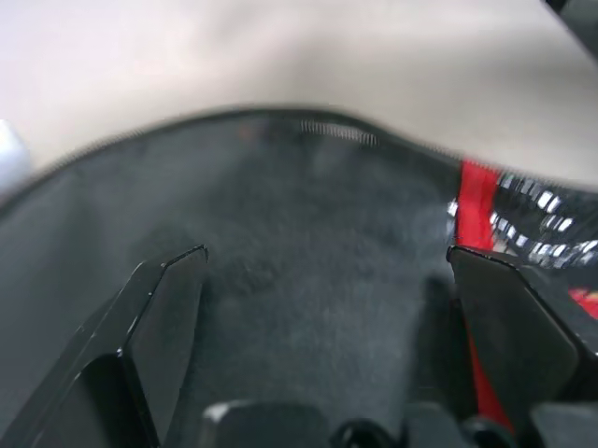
Would you say the surface at <436, 368> lies more than 4 cm from where the camera is? -> yes
Of the two, the surface at <245, 365> and the surface at <158, 245>, which one is farther back? -> The surface at <158, 245> is further.
What is the distance between the camera and the surface at <436, 190>? A rough figure will do. -> Close to 12 cm.
What distance is the surface at <374, 259> from the camera at? A rough figure will do. -> Roughly 11 cm.
what's the real distance the surface at <436, 368> to the surface at <436, 190>
A rough figure will do. -> I get 6 cm.
the depth at the surface at <206, 345>? A rough figure will do. -> That's 9 cm.
